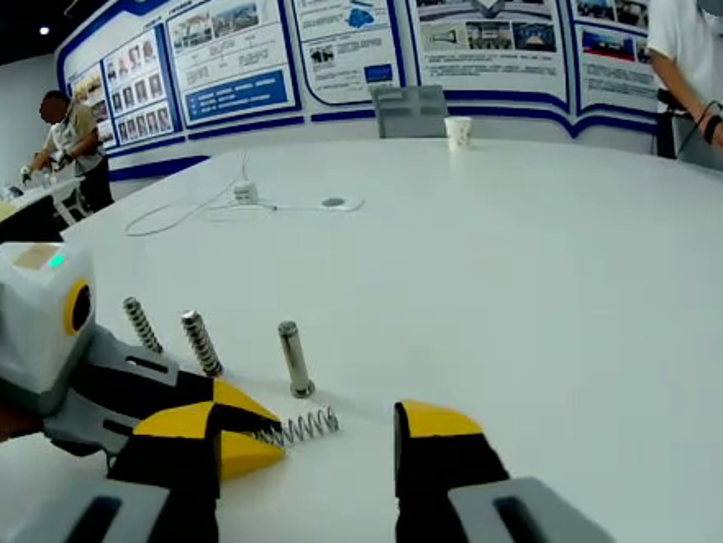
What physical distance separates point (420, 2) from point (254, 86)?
1358 mm

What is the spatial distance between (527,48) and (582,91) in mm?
433

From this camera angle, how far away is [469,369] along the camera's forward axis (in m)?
0.23

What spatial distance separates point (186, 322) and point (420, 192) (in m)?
0.45

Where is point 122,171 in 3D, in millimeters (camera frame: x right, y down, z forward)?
(-2746, -1135, 3167)

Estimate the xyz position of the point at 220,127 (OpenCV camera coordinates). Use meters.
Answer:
(-1.142, -1.192, 2.494)

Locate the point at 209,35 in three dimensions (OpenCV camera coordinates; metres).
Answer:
(-1.141, -1.859, 2.046)

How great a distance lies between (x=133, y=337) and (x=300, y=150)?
34.84 inches

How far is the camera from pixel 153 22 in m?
2.06

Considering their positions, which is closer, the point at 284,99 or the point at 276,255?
the point at 276,255

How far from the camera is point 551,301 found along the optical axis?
283 millimetres

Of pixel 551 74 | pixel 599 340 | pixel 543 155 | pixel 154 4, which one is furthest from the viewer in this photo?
pixel 154 4

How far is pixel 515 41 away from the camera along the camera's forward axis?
1.56 m

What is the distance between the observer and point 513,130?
6.169 feet

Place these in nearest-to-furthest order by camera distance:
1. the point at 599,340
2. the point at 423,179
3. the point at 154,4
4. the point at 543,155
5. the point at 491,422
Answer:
1. the point at 491,422
2. the point at 599,340
3. the point at 423,179
4. the point at 543,155
5. the point at 154,4

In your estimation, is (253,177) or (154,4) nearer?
(253,177)

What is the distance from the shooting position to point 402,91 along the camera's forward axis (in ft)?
5.78

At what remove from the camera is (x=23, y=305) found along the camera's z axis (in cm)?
8.0

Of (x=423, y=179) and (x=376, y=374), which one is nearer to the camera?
(x=376, y=374)

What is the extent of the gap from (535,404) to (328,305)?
0.20m

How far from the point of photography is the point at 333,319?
0.969 feet

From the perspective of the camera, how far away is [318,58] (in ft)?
6.48

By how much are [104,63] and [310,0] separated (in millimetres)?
2560
